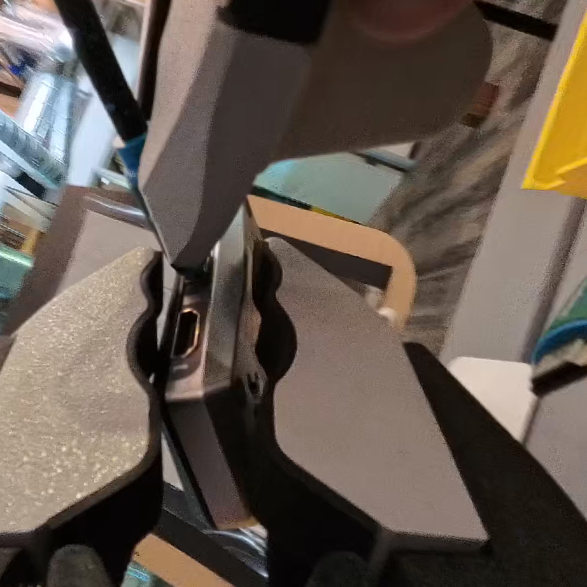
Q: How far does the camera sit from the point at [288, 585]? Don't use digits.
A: six inches
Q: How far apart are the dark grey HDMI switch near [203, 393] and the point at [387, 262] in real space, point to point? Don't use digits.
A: fifteen inches
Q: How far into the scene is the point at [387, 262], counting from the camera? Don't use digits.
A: seventeen inches
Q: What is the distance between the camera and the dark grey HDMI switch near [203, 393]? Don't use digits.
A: three inches
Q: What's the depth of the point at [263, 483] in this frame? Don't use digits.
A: three inches
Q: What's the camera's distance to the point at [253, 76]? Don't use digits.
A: three inches
